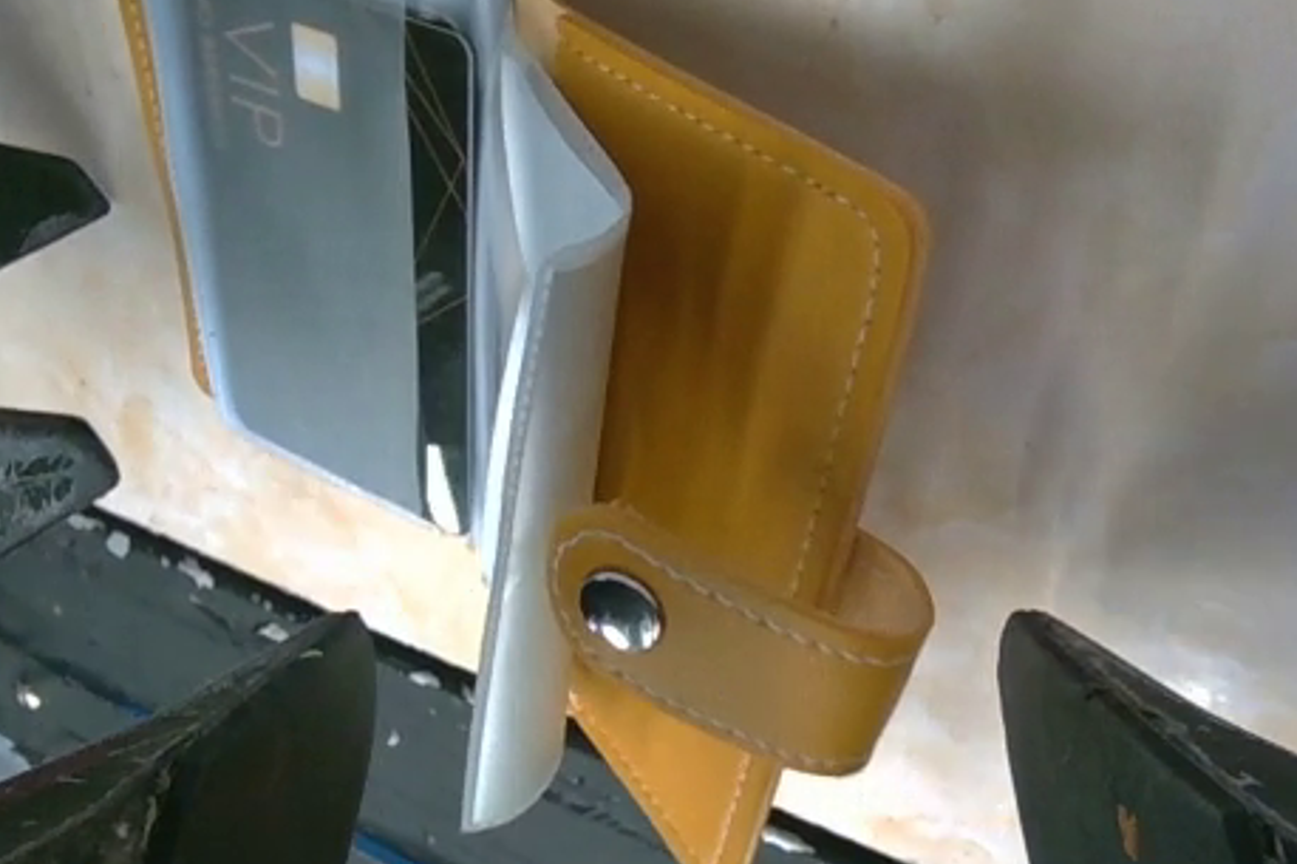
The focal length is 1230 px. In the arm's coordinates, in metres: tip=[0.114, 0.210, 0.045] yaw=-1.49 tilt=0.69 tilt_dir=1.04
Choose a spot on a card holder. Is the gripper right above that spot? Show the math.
Card holder: pixel (706, 610)
Spot straight below the gripper: (822, 516)
Gap right in the image: about 0.013 m, after correcting for the viewing angle (in raw pixels, the point is left of the landing spot)
Gap up in the image: about 0.017 m, after correcting for the viewing angle (in raw pixels, the point is below the landing spot)
Image right, in the arm's axes = (cos(yaw), sin(yaw)) = (cos(-1.49), sin(-1.49)) = (0.081, -0.997)
Image up, in the arm's axes = (-sin(yaw), cos(yaw)) = (0.997, 0.081)
Move = gap right * image right + gap up * image up = 0.013 * (0.081, -0.997) + 0.017 * (0.997, 0.081) = (0.018, -0.012) m
Goal = tip + move = (0.114, 0.210) + (0.018, -0.012) = (0.132, 0.198) m
Length of the move = sqrt(0.018^2 + (-0.012)^2) = 0.022 m
Lined up (within 0.02 m)? 0.022 >= 0.02, so no
